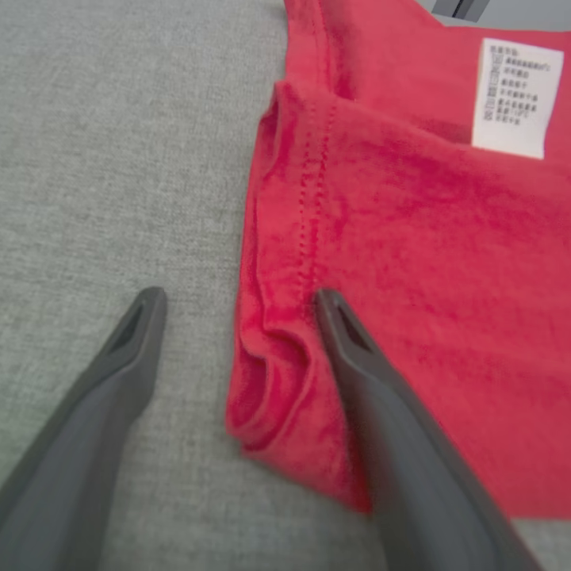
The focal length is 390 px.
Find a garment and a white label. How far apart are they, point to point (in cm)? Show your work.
Garment: pixel (547, 280), depth: about 10.6 cm
White label: pixel (519, 68), depth: about 11.2 cm
Difference across the image: about 6.3 cm
Depth difference = 11.2 - 10.6 = 0.6 cm
Total distance = sqrt(difference across the image^2 + depth difference^2) = sqrt(6.3^2 + 0.6^2) = 6.3 cm
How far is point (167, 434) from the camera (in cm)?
8.0
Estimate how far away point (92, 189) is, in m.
0.114
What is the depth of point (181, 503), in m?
0.074
